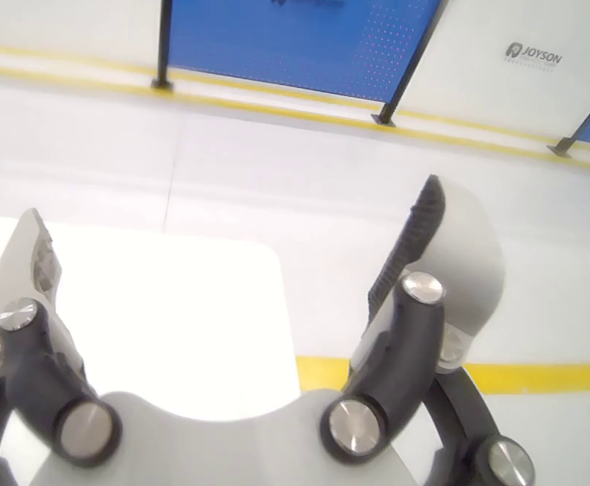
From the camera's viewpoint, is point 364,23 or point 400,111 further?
point 400,111

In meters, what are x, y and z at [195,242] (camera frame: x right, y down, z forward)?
(-0.137, 0.001, 0.469)

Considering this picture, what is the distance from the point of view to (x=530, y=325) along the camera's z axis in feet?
4.883

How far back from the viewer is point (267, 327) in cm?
42.5

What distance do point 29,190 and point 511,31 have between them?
2.686 meters

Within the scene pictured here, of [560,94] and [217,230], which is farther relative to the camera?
[560,94]

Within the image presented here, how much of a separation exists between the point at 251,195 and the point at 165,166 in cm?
40.5

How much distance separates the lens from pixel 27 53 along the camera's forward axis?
1.666 metres

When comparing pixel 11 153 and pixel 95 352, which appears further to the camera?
pixel 11 153

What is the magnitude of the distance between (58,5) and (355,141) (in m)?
1.807

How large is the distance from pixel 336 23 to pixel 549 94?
5.225ft

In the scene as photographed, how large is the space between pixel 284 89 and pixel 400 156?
793 mm

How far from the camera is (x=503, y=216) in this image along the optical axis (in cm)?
194.7

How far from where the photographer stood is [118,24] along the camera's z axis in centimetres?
165.9

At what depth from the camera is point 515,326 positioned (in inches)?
57.46

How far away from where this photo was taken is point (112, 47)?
1.740 metres

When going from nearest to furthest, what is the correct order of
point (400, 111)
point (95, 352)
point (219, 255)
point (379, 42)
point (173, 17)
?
point (95, 352)
point (219, 255)
point (173, 17)
point (379, 42)
point (400, 111)

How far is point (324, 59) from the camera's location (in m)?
2.019

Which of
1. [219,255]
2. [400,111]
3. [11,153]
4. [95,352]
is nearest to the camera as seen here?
[95,352]

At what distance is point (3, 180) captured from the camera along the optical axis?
1.168m

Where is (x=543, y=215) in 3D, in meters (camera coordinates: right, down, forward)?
(1.304, -0.150, 2.063)

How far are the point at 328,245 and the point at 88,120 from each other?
1266mm

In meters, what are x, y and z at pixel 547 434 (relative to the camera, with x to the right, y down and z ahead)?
(0.734, 0.558, 1.195)
